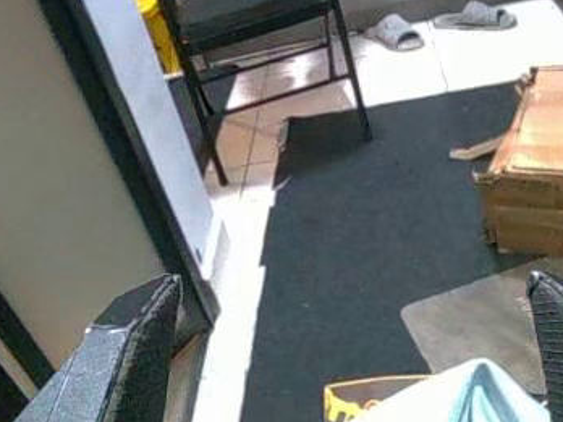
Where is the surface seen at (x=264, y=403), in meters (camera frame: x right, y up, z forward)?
(-0.027, -0.319, 1.086)

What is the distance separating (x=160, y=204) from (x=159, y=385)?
1024 mm

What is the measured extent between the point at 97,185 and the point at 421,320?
1.917ft

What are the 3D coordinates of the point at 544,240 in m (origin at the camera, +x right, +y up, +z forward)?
(0.463, -0.053, 1.164)

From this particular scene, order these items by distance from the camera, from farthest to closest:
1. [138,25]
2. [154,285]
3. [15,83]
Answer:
[138,25], [15,83], [154,285]

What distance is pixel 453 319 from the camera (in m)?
1.124

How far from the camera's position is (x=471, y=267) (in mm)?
1212

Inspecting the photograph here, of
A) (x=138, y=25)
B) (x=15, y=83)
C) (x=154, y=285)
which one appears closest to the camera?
(x=154, y=285)

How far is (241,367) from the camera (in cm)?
115.9

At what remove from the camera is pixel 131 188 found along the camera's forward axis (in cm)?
105.8

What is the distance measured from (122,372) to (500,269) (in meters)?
1.188

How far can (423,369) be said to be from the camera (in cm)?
106.0

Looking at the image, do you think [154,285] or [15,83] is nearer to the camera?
[154,285]

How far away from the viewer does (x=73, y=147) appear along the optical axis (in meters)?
0.962

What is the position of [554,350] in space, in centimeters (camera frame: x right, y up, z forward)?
(4.3, -2.2, 10.4)

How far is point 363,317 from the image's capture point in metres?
1.180

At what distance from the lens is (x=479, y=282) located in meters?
1.178

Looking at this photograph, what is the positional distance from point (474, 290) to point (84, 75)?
741 mm

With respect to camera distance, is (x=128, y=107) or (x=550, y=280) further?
(x=128, y=107)

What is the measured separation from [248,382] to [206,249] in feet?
0.924

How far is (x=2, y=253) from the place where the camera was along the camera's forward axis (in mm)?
895

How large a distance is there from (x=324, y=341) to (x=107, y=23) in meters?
0.637
